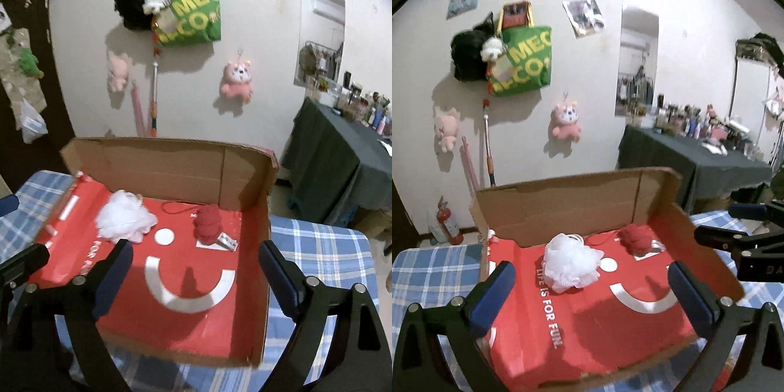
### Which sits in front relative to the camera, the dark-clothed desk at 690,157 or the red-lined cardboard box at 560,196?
red-lined cardboard box

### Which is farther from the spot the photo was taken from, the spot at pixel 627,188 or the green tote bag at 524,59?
green tote bag at 524,59

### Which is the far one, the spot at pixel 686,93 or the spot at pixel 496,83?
spot at pixel 686,93

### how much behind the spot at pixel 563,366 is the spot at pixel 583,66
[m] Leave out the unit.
0.769

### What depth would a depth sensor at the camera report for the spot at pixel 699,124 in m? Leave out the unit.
1.124

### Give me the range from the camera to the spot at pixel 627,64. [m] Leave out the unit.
0.982

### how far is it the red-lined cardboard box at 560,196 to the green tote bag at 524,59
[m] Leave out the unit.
0.796

